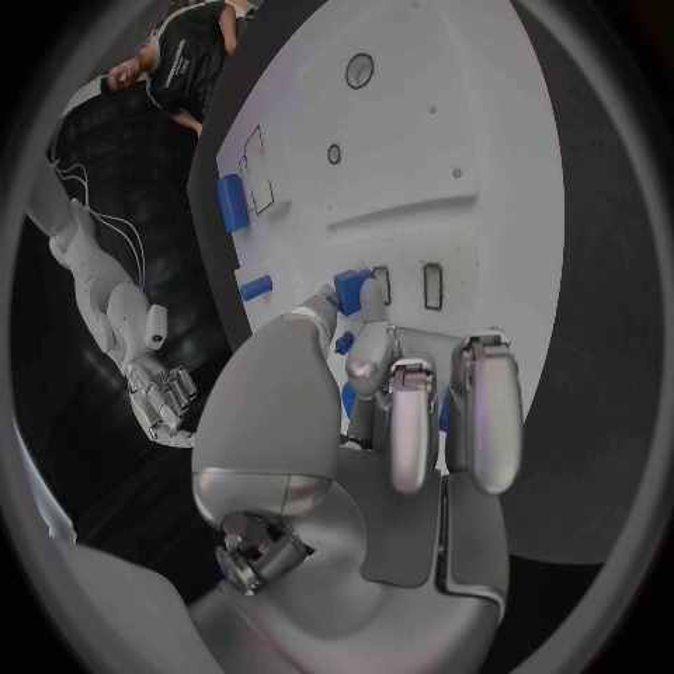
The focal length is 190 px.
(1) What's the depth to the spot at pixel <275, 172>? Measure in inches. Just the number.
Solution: 5.7
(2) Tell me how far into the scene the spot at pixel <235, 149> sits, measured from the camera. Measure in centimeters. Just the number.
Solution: 18.2
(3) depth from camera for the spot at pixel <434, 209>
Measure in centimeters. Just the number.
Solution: 9.5
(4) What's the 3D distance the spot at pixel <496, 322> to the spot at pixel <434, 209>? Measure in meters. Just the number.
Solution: 0.065
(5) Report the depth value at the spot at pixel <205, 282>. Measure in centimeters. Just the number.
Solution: 82.8
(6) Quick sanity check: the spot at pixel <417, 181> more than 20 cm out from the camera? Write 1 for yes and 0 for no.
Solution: 0
